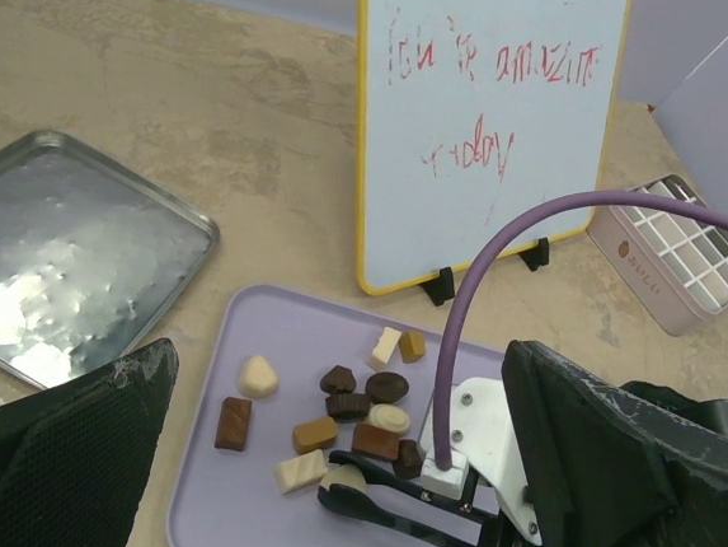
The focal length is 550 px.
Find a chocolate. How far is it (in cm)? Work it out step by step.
Pixel: (348, 414)
Edge pixels: (327, 407), (370, 407)
Span in the image = 370 - 327 = 43 px
True span ~ 3.4 cm
Depth = focal length * true span / span in the image = 550 * 3.4 / 43 = 43.5 cm
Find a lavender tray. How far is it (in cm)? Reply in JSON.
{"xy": [215, 509], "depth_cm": 36.5}
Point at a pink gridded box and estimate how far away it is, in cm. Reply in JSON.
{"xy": [679, 260], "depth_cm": 66.2}
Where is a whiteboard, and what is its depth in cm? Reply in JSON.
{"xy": [496, 127], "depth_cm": 51.4}
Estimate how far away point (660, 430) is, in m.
0.09
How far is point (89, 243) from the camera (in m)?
0.43
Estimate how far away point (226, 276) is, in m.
0.47
